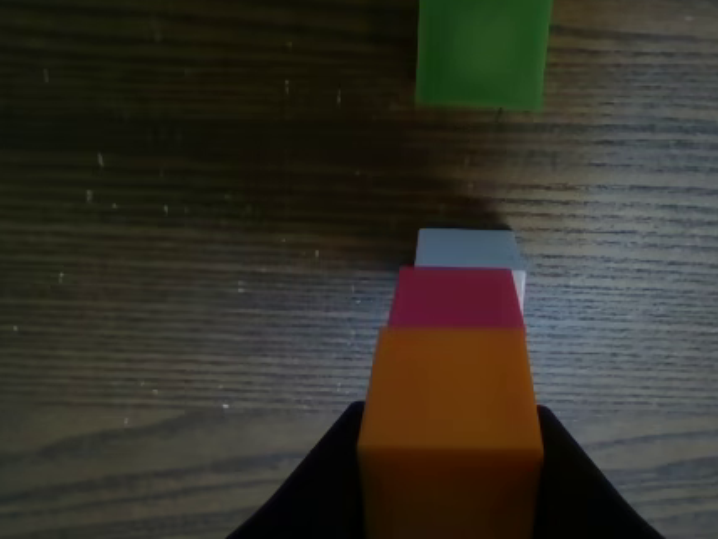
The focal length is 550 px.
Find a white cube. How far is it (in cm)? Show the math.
Position in the image: (467, 249)
Edge pixels: (417, 234), (525, 267)
Size in the image = sqrt((525 - 417)^2 + (267 - 234)^2) = 113 px
Actual size: about 3.0 cm
Depth = focal length * actual size / size in the image = 550 * 3.0 / 113 = 14.6 cm
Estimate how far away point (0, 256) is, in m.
0.151
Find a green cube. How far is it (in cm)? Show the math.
Position in the image: (487, 37)
Edge pixels: (419, 34), (547, 42)
Size in the image = sqrt((547 - 419)^2 + (42 - 34)^2) = 128 px
Actual size: about 2.5 cm
Depth = focal length * actual size / size in the image = 550 * 2.5 / 128 = 10.7 cm
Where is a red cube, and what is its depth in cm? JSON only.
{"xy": [457, 298], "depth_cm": 10.8}
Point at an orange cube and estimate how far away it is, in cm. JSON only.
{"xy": [452, 413], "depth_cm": 8.2}
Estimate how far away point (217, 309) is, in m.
0.158
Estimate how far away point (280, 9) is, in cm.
12.9
